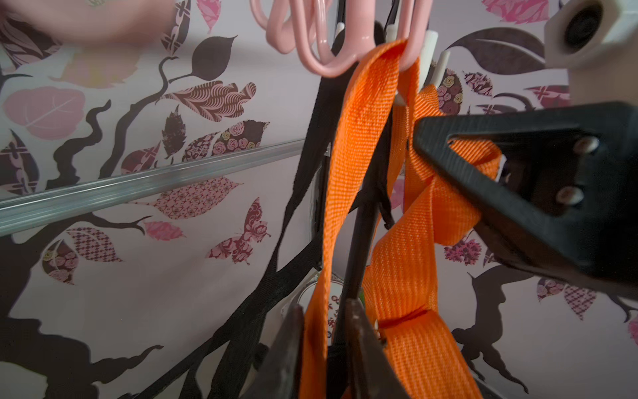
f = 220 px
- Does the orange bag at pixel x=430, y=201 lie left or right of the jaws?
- Right.
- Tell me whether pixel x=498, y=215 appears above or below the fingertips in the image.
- Above.
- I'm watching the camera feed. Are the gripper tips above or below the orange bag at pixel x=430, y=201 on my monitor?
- Below.
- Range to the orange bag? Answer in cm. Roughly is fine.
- 11 cm.
